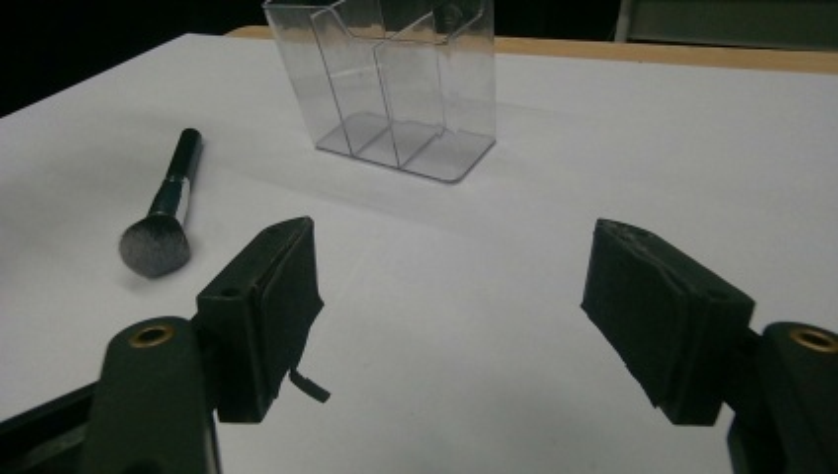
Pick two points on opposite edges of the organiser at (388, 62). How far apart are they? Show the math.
Real span ~ 13.1 cm
Edges: (295, 90), (493, 90)
Apparent span = 493 - 295 = 198 px
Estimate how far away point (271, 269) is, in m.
0.080
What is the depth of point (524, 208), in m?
0.239
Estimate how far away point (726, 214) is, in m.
0.214
